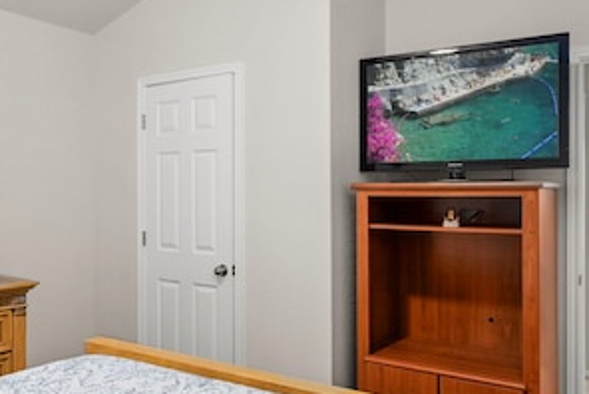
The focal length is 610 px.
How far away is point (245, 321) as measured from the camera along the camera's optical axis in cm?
327

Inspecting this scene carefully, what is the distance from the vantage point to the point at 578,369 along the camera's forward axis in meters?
3.14

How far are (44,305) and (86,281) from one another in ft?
1.11

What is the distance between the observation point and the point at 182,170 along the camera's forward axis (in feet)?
11.6

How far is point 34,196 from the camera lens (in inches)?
141

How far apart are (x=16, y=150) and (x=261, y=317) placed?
5.67ft

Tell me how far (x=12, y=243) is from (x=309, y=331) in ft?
5.90

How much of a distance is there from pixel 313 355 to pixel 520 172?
1420 mm

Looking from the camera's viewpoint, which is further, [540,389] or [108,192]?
[108,192]

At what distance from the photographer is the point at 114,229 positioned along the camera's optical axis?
385 centimetres

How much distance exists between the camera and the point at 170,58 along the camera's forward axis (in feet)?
11.8

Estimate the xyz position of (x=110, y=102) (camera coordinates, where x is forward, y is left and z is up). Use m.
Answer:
(3.87, 1.20, 0.61)

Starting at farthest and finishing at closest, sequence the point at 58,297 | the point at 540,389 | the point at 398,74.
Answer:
the point at 58,297, the point at 398,74, the point at 540,389

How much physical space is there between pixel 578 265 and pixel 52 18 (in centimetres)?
329

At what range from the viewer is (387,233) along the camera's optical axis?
3182 millimetres

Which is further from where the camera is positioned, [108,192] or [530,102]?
[108,192]

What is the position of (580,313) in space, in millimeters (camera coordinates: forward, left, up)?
(3209, -1464, -602)

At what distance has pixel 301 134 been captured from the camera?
3093 mm

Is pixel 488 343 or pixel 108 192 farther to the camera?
pixel 108 192

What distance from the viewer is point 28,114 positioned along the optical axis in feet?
11.6

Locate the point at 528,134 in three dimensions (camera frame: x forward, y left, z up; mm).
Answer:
(2760, -1030, 277)

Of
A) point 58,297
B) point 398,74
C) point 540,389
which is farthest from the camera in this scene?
point 58,297

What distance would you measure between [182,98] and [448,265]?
1.77 meters
